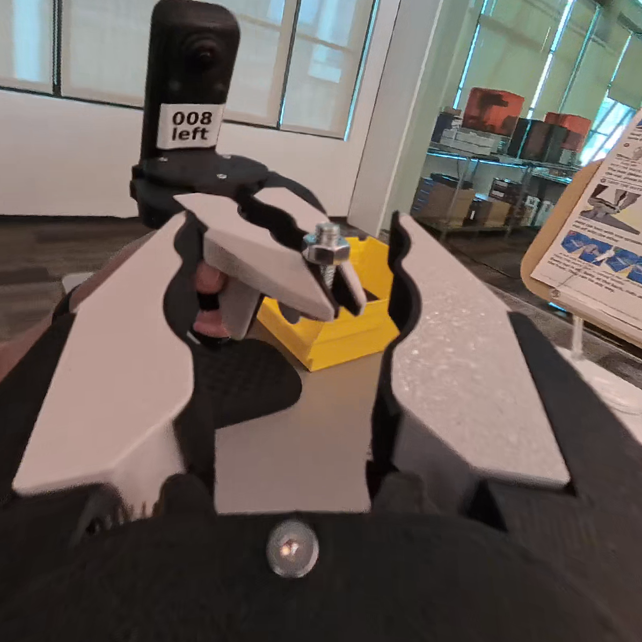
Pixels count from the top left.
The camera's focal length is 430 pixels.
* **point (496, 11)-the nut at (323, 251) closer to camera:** nut at (323, 251)
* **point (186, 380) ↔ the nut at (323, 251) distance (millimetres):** 90
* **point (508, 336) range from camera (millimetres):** 88
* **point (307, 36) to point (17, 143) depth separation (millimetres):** 762
